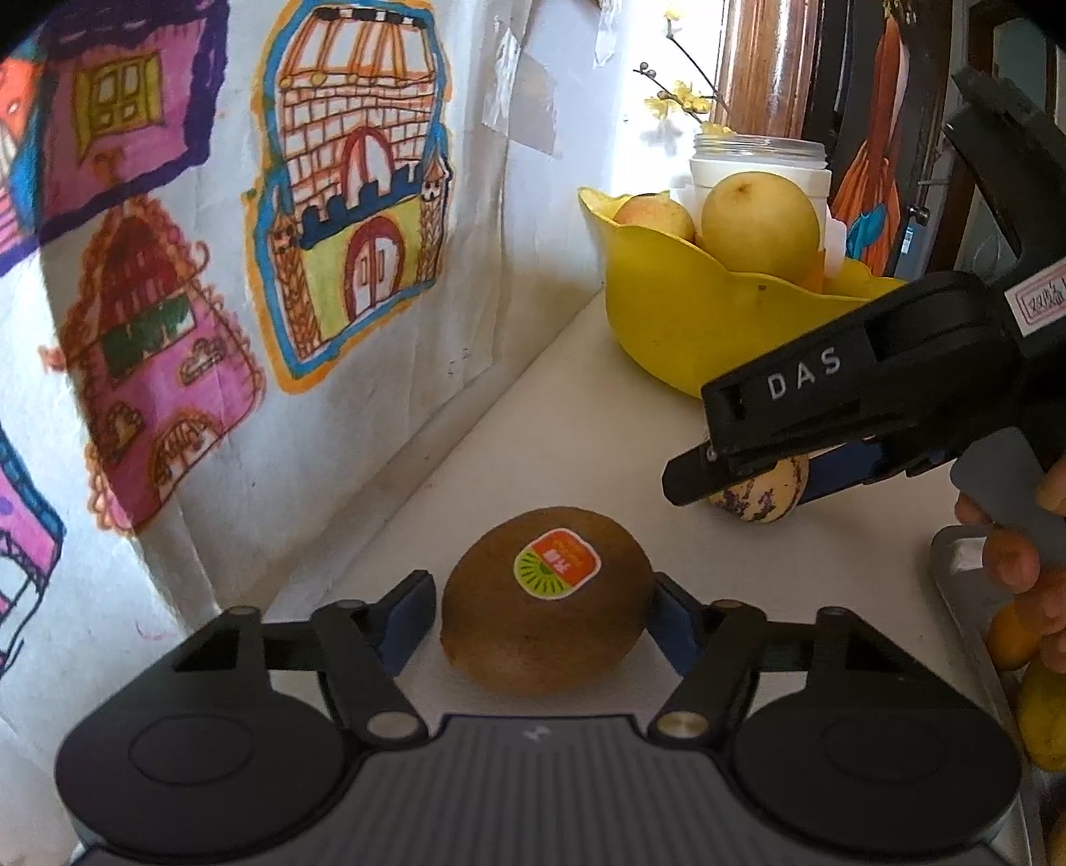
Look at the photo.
Estimate the distance from the camera to the yellow bowl seen at (690, 320). Use inches. Return JSON. Answer: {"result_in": 9}
For a 3 inches opening, is the kiwi seen at (545, 603) narrow enough? Return JSON. Answer: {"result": true}
Find the depth of the big yellow pear seen at (757, 220). Use inches. Return JSON. Answer: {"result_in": 7}
I'd like the distance from the camera to the kiwi seen at (545, 603). Use inches. Return JSON. Answer: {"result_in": 4}
how far apart the kiwi seen at (545, 603) and the big yellow pear seen at (757, 220)
Use inches. Return JSON. Answer: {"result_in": 7}
